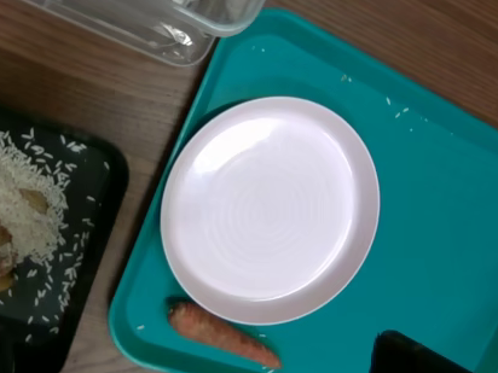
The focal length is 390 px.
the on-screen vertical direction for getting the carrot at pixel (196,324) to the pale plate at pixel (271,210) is up
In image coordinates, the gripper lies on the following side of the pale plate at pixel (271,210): left.
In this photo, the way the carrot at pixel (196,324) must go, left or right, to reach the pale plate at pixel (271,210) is right.
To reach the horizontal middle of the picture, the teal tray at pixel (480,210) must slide left.
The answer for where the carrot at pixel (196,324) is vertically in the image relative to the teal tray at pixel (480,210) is down.
